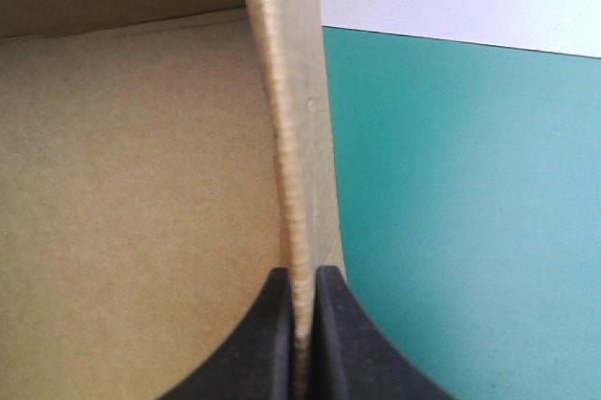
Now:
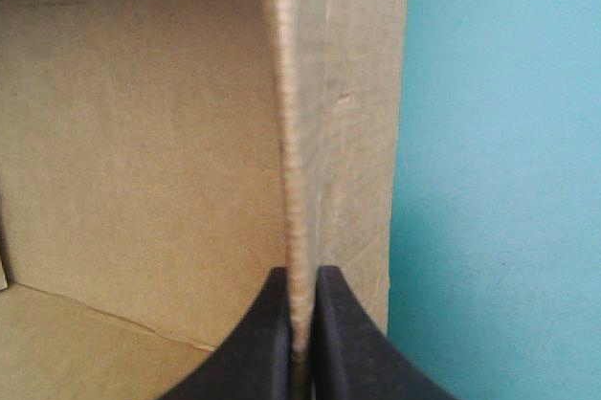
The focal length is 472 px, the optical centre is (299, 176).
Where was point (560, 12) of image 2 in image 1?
[565, 151]
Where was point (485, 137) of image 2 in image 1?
[485, 255]
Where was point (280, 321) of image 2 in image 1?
on the gripper
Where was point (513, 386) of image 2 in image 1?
out of view
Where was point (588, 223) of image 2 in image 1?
[575, 356]
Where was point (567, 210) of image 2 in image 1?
[556, 339]
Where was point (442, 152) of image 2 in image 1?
[443, 264]
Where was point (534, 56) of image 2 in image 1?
[537, 187]
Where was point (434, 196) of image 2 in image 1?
[430, 305]
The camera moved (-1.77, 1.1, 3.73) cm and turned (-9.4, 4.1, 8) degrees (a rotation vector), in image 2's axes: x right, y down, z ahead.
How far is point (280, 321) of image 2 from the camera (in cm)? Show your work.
In image 1: it moves with the camera, so can't triangulate
Depth ≈ 9.1 cm
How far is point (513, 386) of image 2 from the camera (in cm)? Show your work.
In image 1: out of view, so can't triangulate
Depth ≈ 32.6 cm
